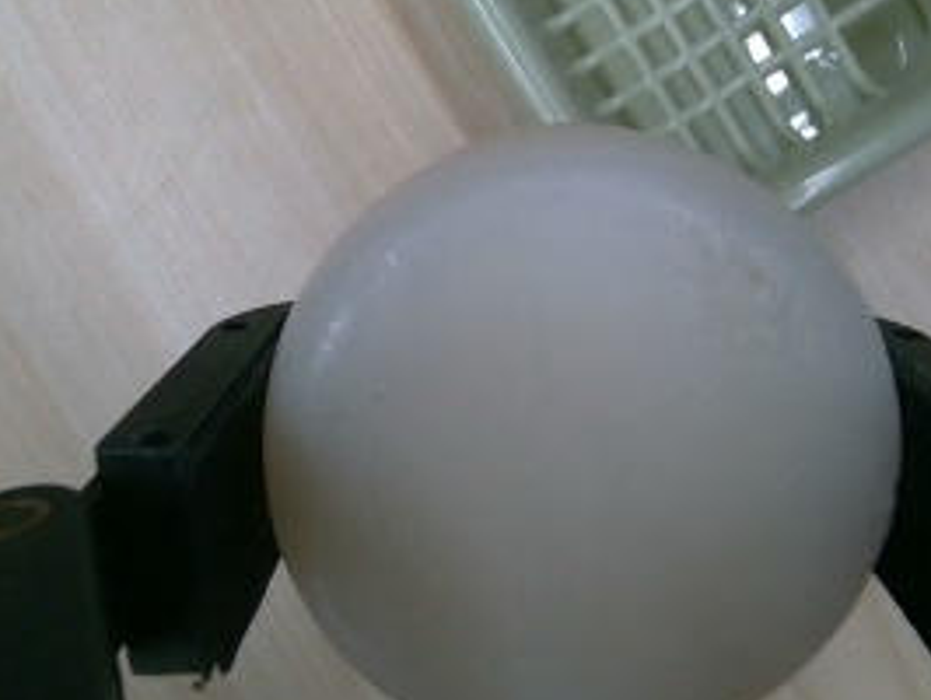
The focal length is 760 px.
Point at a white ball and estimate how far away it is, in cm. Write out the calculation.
Position in the image: (582, 425)
Endpoints: (267, 420), (897, 420)
Apparent span = 897 - 267 = 630 px
Real span ≈ 6.4 cm
Distance = focal length * real span / apparent span = 760 * 6.4 / 630 = 7.7 cm
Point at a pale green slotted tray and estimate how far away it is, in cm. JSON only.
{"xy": [764, 15], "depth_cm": 15.3}
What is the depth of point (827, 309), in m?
0.073
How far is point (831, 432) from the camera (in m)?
0.073
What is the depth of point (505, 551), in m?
0.074
